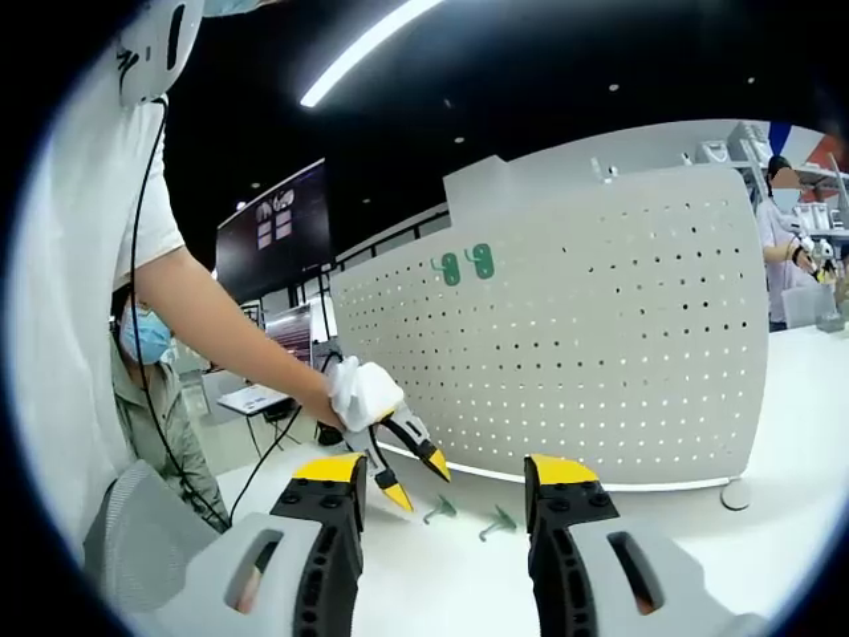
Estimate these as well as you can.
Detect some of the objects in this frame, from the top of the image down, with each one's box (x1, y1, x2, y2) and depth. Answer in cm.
1. large black monitor: [216, 159, 333, 303], 73.3 cm
2. white pegboard: [333, 167, 767, 484], 25.7 cm
3. green plastic hook: [464, 243, 495, 280], 34.5 cm
4. green plastic hook: [431, 252, 460, 287], 37.5 cm
5. green plastic hook: [479, 506, 517, 541], 27.6 cm

